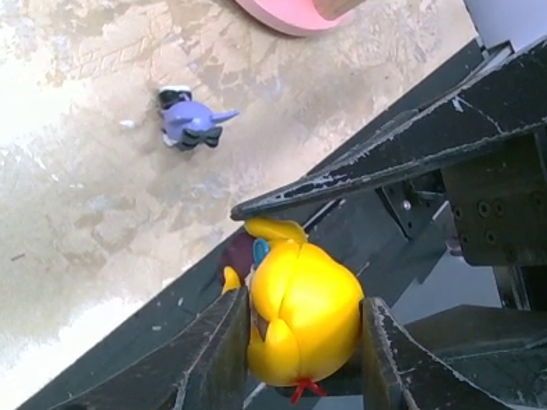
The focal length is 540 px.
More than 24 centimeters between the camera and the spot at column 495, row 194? No.
